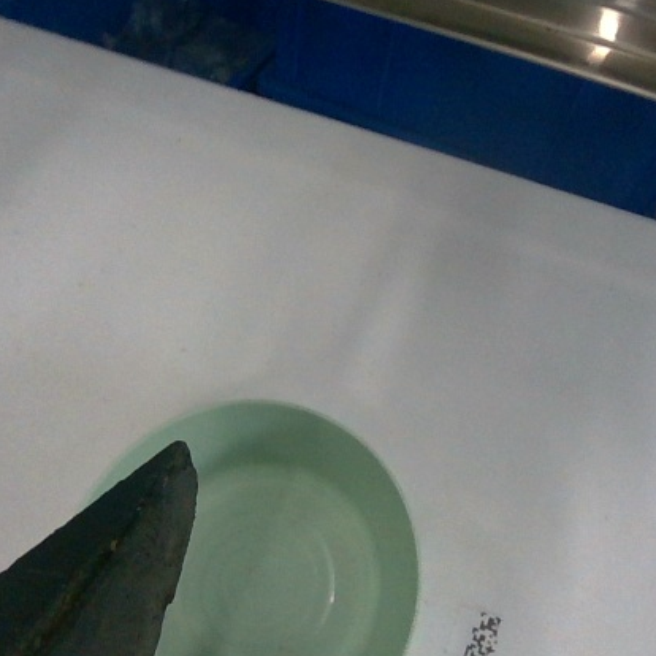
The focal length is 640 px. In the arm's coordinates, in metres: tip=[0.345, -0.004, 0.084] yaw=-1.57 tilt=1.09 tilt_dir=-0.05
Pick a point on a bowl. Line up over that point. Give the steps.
Bowl: at (287, 549)
Where the gripper would land: (391, 610)
Gap right in the picture ≈ -0.043 m
Gap up in the picture ≈ 0.024 m
Picture right, in the arm's axes = (cos(yaw), sin(yaw)) = (cos(-1.57), sin(-1.57)) = (0.001, -1.000)
Picture up, in the arm's axes = (-sin(yaw), cos(yaw)) = (1.000, 0.001)
Move = gap right × picture right + gap up × picture up = -0.043 × (0.001, -1.000) + 0.024 × (1.000, 0.001) = (0.024, 0.043) m
Target = tip + move = (0.345, -0.004) + (0.024, 0.043) = (0.369, 0.039) m
Length of the move = √(0.024² + 0.043²) = 0.049 m
Lined up before the move (within 0.02 m)? 0.049 ≥ 0.02, so no
